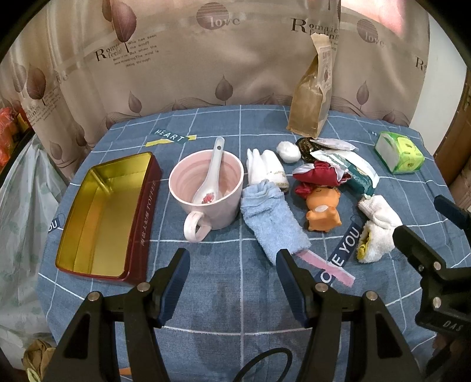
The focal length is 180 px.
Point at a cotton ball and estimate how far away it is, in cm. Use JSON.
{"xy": [288, 151], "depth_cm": 31.1}
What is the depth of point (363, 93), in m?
0.386
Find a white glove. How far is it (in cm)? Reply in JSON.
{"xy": [265, 169], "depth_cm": 29.0}
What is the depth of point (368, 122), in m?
0.424
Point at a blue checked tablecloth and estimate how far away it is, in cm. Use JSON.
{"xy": [221, 308], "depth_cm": 19.0}
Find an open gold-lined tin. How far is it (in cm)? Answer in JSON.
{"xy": [109, 212], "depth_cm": 29.6}
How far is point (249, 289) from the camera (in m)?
0.204
